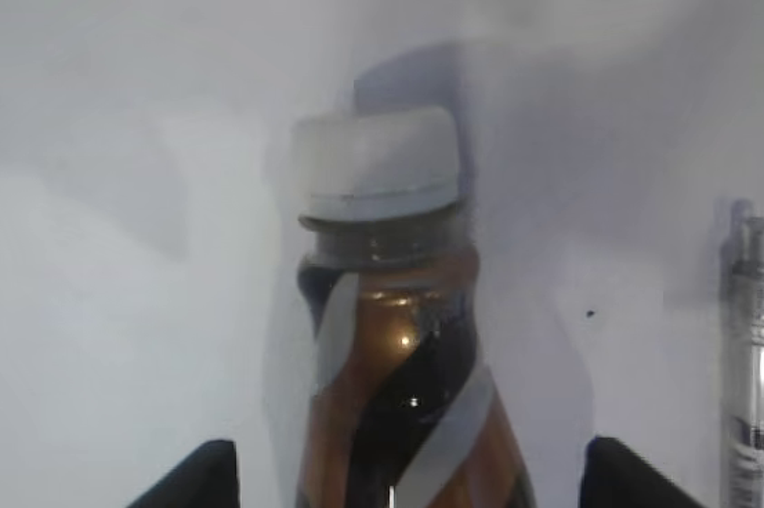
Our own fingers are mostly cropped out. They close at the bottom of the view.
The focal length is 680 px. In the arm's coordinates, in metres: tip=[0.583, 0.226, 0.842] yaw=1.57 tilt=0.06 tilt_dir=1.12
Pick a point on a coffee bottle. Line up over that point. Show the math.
Coffee bottle: pixel (404, 456)
Going straight down, the gripper lands at: (407, 454)
Error right in the picture ~ 0.000 m
Error up in the picture ~ 0.000 m
Picture right, in the arm's axes = (cos(yaw), sin(yaw)) = (cos(1.57), sin(1.57)) = (0.001, 1.000)
Picture up, in the arm's axes = (-sin(yaw), cos(yaw)) = (-1.000, 0.001)
Move = error right * picture right + error up * picture up = 0.000 * (0.001, 1.000) + 0.000 * (-1.000, 0.001) = (0.000, 0.000) m
Target = tip + move = (0.583, 0.226) + (0.000, 0.000) = (0.583, 0.226) m
Length of the move = sqrt(0.000**2 + 0.000**2) = 0.000 m
Lined up to begin with (within 0.02 m)? 0.000 < 0.02, so yes
